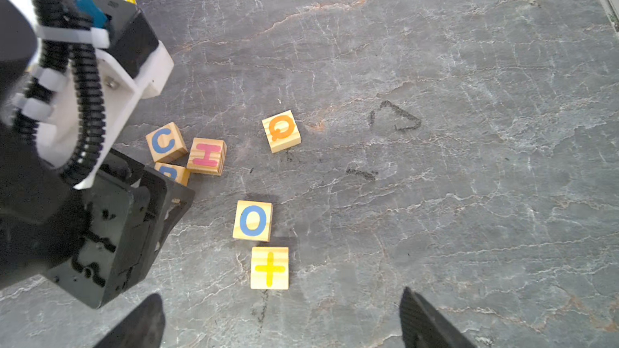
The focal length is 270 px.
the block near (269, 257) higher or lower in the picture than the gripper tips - Higher
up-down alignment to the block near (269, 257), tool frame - Down 7.8 cm
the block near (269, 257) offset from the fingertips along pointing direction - 10.0 cm
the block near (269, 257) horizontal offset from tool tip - Left 1.0 cm
